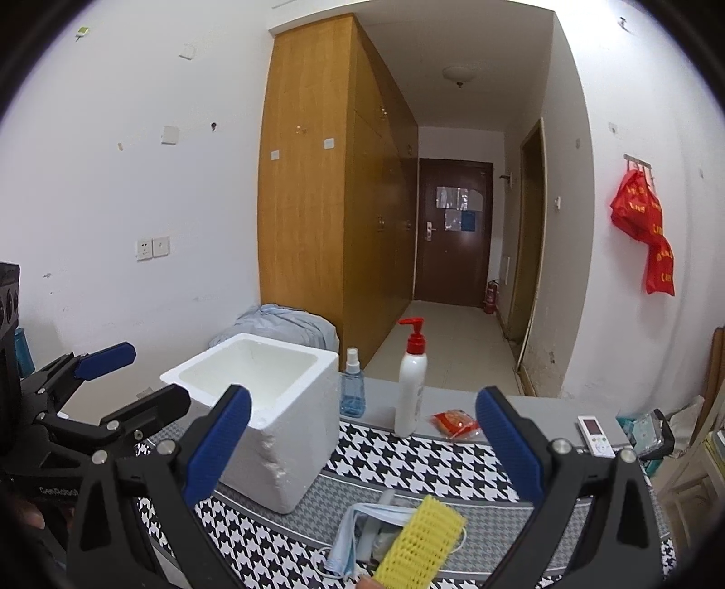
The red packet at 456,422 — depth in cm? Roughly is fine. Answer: 42cm.
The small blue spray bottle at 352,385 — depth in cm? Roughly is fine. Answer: 47cm.
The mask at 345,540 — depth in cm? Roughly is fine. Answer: 21cm.
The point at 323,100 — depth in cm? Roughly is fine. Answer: 125cm.
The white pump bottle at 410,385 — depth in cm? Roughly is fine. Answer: 40cm.
